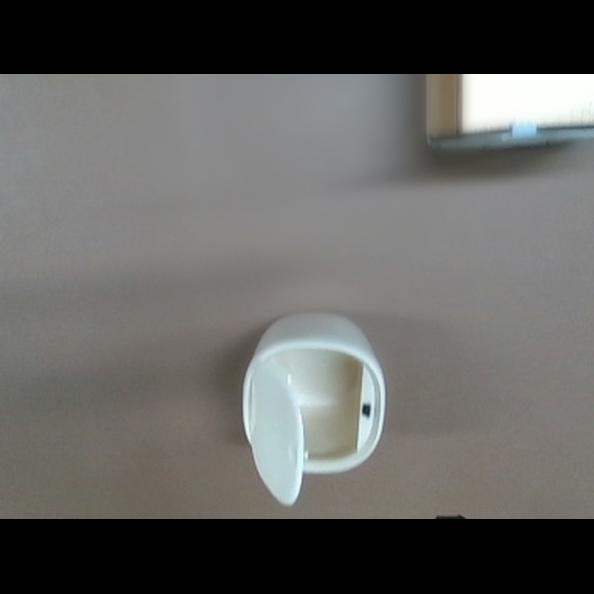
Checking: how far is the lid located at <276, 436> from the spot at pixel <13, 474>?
38.6 cm.
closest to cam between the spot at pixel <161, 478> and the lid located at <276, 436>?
The lid located at <276, 436>.
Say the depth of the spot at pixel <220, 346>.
69.0 cm.
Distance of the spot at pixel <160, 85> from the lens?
62.8 cm.
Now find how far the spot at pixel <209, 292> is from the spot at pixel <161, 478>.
24.4 cm.
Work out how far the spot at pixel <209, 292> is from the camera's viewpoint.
67.6 cm.
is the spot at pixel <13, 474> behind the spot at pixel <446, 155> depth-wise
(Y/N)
Y.
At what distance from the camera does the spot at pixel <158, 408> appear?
70.9 cm.
